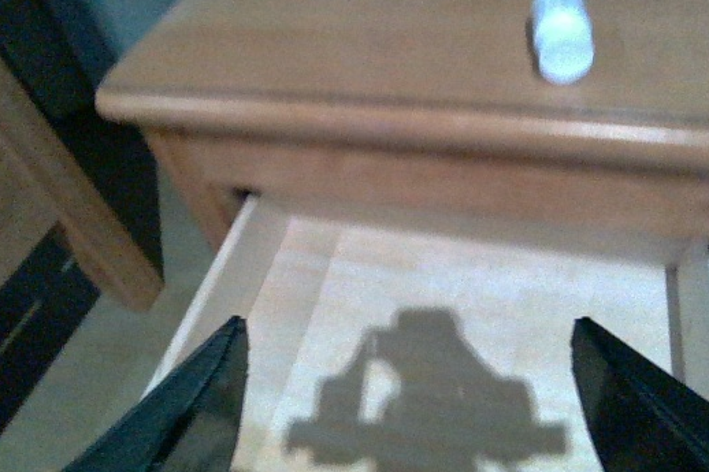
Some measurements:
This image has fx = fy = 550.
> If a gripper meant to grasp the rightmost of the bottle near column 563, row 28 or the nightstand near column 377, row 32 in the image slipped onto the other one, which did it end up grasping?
the nightstand
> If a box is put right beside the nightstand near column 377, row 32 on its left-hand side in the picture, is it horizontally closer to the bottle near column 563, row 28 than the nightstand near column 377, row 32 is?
no
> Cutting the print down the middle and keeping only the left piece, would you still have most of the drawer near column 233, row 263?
yes
